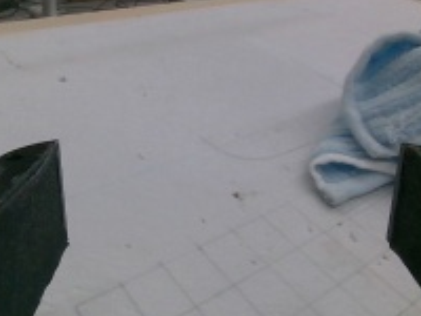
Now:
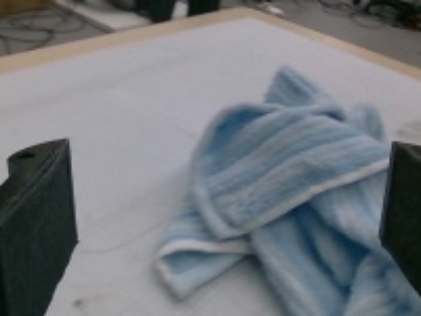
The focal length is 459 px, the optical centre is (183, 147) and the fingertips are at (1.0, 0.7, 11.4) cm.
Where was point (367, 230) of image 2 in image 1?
out of view
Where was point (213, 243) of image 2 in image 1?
[366, 161]
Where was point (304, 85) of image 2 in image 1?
out of view
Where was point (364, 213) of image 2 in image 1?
out of view
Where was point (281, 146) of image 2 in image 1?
out of view
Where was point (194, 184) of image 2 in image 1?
[346, 106]
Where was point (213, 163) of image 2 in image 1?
[365, 91]
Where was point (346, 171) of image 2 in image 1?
out of view
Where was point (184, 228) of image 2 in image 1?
[335, 145]
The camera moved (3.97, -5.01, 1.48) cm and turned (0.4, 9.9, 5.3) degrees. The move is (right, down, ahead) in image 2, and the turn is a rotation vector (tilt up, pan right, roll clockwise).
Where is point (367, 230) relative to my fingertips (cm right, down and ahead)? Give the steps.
Match in image 1: out of view, so can't triangulate
Depth ~ 22.8 cm
Right of the camera = (x - centre x) * depth / focal length = (367 - 183) * 22.8 / 459 = 9.1 cm
Down from the camera = (y - centre y) * depth / focal length = (230 - 147) * 22.8 / 459 = 4.1 cm
From the fingertips = (right, down, depth) - fingertips = (9.1, 4.1, 22.8) - (1.0, 0.7, 11.4) = (8.1, 3.4, 11.4) cm
Between the fingers? no
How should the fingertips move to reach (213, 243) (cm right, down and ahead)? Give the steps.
Match in image 1: (366, 161)
Lens distortion: small
Without the rotation = (366, 161) rotated by (-0.4, -9.9, -5.3) degrees = (280, 151)
Shift in y = 151 - 243 = -92 px
Pixels from centre = 151 - 147 = 4 px
Depth = (focal length * move down - pixels from centre * move ahead) / shift = (459 * (-5.01) - 4 * 1.48) / (-92) = (-2299.59 - 5.92) / (-92) = -2305.51 / (-92) = 25.1 cm
Right of the camera = (x - centre x) * depth / focal length = (213 - 183) * 25.1 / 459 = 1.6 cm
Down from the camera = (y - centre y) * depth / focal length = (243 - 147) * 25.1 / 459 = 5.2 cm
From the fingertips = (right, down, depth) - fingertips = (1.6, 5.2, 25.1) - (1.0, 0.7, 11.4) = (0.6, 4.5, 13.7) cm
Between the fingers? no
